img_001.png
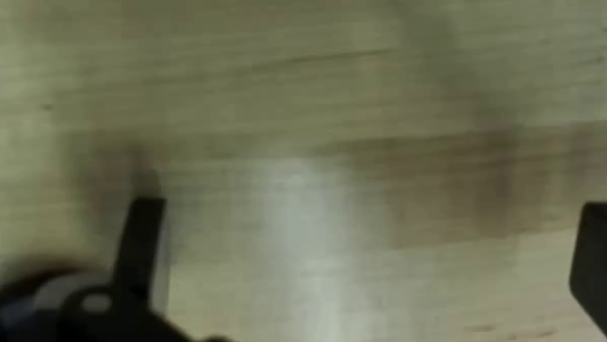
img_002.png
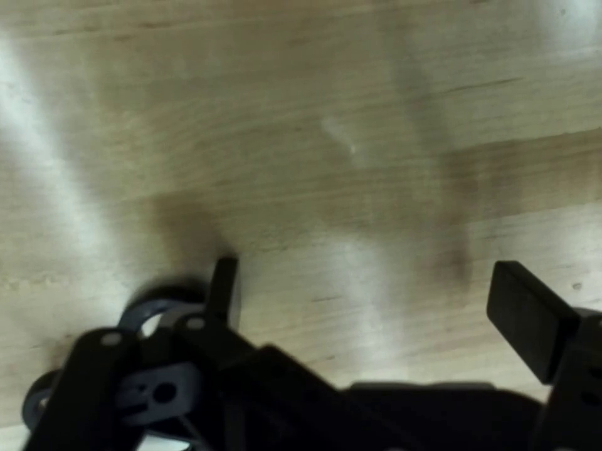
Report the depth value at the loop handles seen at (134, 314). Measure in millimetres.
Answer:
151
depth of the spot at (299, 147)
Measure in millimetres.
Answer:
143
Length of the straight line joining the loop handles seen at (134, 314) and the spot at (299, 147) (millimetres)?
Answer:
78
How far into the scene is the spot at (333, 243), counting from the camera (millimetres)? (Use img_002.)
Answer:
156
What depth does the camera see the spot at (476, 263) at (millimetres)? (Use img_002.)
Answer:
167
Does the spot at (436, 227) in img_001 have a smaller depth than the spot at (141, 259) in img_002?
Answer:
Nope.
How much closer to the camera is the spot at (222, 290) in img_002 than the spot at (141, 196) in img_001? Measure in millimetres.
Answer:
23
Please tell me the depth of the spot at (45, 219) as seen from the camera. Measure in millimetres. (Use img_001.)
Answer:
151
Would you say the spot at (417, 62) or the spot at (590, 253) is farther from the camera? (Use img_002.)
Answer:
spot at (590, 253)
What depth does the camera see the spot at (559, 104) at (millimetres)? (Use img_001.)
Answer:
166
